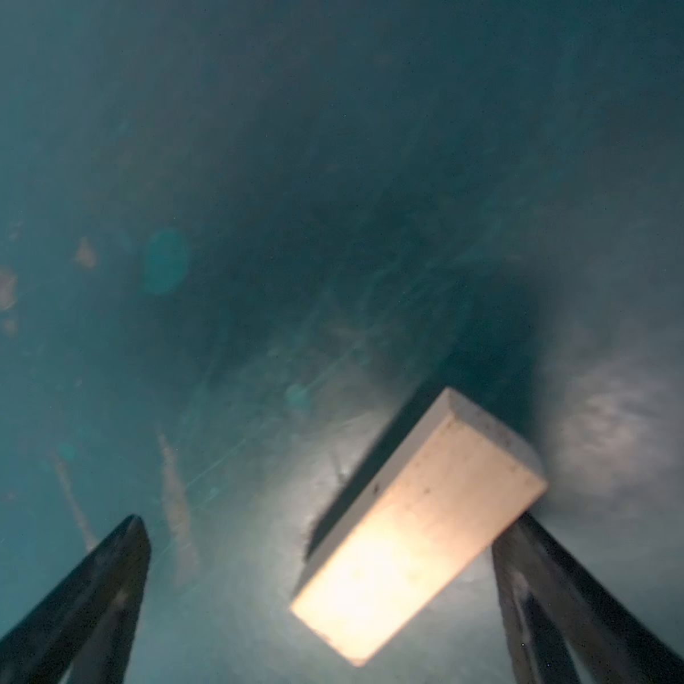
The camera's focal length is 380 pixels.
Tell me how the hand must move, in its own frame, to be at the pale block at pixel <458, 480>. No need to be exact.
Right by 3 centimeters, then up by 2 centimeters, then back by 0 centimeters.

